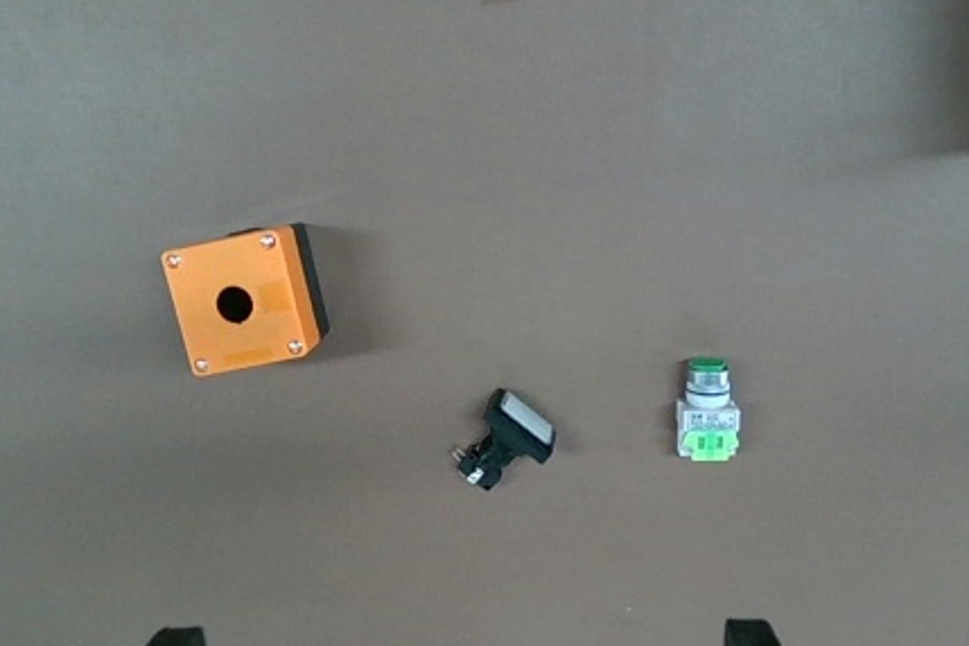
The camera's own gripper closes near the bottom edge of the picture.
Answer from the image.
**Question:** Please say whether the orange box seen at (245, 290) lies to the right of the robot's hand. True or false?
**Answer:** False

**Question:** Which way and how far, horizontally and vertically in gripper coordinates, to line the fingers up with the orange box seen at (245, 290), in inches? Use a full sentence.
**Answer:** The gripper should go 6.1 in to the left and 1.8 in up.

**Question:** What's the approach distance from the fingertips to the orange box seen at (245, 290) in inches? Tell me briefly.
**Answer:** About 13.9 in along the axis.

